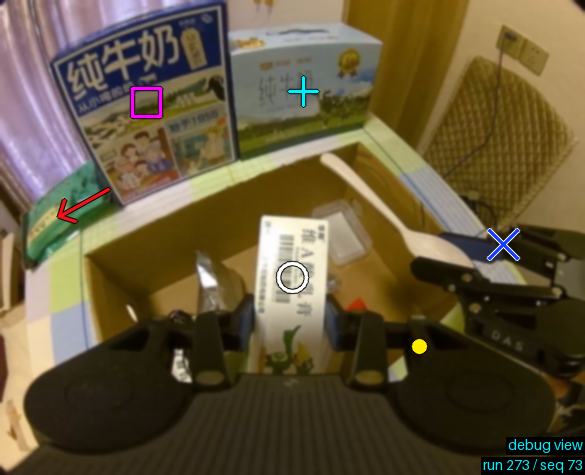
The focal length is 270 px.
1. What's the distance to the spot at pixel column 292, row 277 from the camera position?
Approx. 5.7 inches.
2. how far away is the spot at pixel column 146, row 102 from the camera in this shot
Approx. 11.5 inches.
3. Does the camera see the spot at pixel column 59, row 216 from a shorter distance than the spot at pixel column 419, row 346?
Nope.
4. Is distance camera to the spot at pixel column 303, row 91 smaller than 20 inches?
Yep.
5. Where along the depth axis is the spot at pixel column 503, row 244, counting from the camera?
Approx. 6.2 inches.
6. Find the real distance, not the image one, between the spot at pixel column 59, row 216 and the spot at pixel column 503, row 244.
Approx. 21.9 inches.
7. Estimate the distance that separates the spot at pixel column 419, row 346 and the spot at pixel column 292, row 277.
Approx. 3.4 inches.
